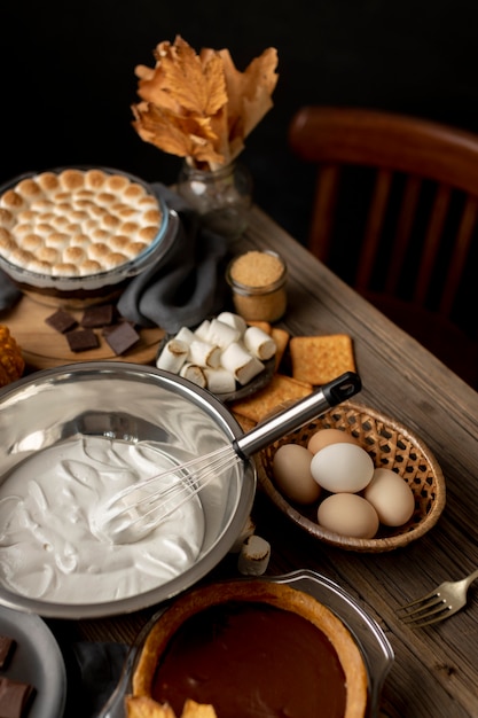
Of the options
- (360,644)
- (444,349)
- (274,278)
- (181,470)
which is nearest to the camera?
(360,644)

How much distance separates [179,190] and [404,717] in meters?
0.95

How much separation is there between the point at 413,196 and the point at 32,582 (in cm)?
108

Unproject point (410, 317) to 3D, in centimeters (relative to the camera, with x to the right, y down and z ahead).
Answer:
(38, -9, 171)

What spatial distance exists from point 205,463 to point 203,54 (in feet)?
2.26

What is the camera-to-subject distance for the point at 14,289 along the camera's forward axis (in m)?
1.32

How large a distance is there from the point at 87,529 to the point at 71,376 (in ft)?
0.69

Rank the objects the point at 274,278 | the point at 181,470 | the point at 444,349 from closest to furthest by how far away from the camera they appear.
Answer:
the point at 181,470
the point at 274,278
the point at 444,349

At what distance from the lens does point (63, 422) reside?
1064mm

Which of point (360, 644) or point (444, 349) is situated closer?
point (360, 644)

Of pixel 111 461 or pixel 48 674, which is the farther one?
pixel 111 461

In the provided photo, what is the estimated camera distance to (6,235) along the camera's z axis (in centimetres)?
128

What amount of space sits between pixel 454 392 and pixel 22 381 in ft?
2.11

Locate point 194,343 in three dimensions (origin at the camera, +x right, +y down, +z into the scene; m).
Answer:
(-0.07, -0.02, 1.15)

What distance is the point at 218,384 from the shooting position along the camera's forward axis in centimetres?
114

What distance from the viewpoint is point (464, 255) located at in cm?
159

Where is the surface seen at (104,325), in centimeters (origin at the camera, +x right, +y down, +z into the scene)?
(-22, -6, 128)

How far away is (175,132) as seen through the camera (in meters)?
1.25

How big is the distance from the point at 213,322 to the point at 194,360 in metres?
0.07

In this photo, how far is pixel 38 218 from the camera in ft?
4.33

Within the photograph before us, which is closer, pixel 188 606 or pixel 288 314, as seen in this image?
pixel 188 606

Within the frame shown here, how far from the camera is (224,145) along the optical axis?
1304 mm

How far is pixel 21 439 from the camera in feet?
3.42
